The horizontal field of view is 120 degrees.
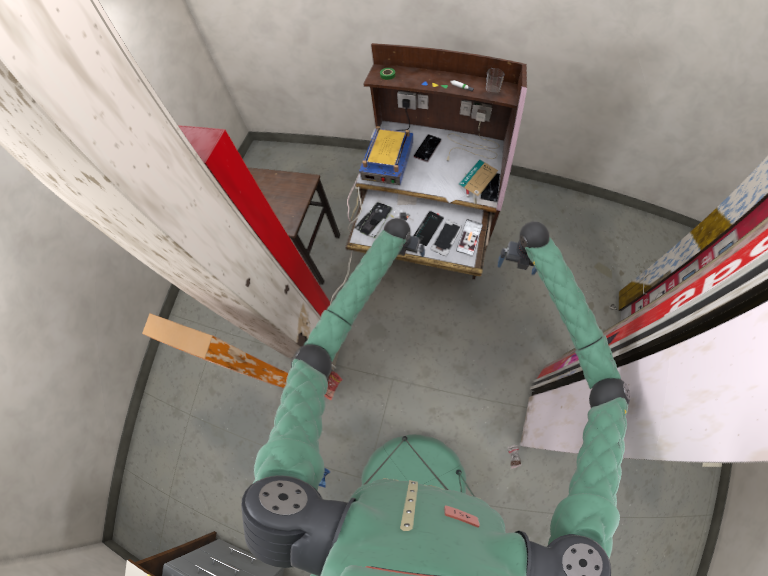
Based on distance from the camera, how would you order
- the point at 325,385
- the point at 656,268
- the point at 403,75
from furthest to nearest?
the point at 656,268, the point at 403,75, the point at 325,385

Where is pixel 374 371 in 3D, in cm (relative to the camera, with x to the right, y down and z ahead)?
(-5.3, 46.7, 201.7)

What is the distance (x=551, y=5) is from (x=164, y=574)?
318.6 cm

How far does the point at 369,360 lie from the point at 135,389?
5.167ft

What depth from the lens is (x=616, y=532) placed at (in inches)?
59.66

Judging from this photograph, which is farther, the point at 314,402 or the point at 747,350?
the point at 314,402

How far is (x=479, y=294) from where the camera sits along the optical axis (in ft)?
7.00

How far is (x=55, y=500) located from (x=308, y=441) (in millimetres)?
2048

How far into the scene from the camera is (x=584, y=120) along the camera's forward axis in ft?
5.86

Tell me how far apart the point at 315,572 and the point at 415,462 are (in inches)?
50.52

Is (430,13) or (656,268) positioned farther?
(656,268)

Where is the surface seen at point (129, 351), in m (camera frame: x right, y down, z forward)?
(-1.600, 0.399, 1.903)

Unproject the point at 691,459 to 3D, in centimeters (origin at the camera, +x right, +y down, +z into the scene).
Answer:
(63.7, 35.5, 51.2)

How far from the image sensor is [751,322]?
43.8cm

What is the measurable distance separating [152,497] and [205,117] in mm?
2574

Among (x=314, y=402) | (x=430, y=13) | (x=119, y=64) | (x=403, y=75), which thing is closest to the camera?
(x=119, y=64)

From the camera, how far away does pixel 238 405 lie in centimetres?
199.3

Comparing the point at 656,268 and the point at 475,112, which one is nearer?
the point at 475,112

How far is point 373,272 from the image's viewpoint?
1.10 m

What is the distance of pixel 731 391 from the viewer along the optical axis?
17.94 inches

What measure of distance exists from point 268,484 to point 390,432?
147.0 centimetres

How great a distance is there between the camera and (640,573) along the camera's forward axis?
1372 mm

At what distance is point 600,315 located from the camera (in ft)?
6.61
